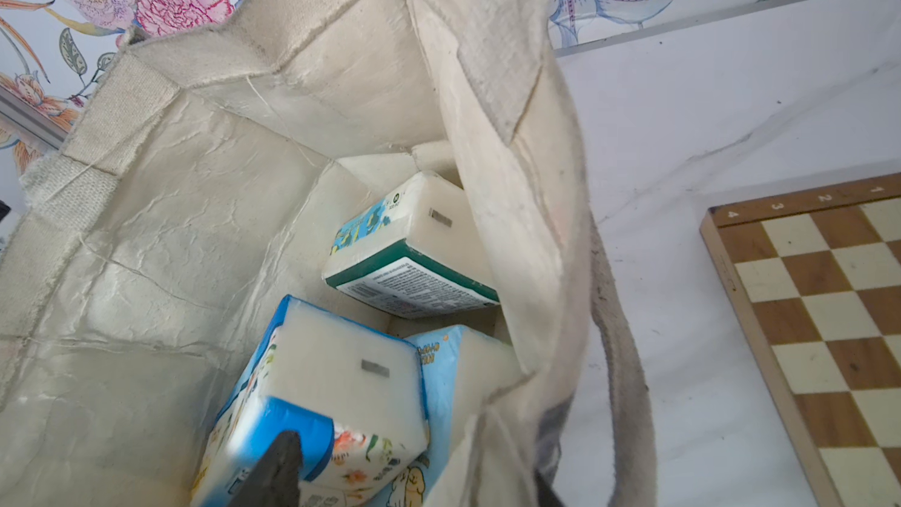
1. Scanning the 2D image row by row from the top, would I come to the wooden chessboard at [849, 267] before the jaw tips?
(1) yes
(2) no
(1)
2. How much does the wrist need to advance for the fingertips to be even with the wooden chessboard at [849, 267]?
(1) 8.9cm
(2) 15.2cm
(2)
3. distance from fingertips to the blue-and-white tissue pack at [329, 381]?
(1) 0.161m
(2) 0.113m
(2)
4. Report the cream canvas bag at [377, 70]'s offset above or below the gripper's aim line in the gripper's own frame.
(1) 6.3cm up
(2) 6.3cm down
(1)
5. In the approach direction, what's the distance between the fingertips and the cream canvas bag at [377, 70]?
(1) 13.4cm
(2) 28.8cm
(1)
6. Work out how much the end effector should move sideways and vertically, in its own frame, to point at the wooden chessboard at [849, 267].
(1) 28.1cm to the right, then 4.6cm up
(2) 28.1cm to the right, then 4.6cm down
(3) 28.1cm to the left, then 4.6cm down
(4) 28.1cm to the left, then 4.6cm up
(2)
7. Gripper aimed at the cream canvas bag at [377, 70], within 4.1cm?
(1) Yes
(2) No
(2)
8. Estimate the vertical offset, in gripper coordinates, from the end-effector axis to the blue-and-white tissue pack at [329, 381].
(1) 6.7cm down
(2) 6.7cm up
(1)
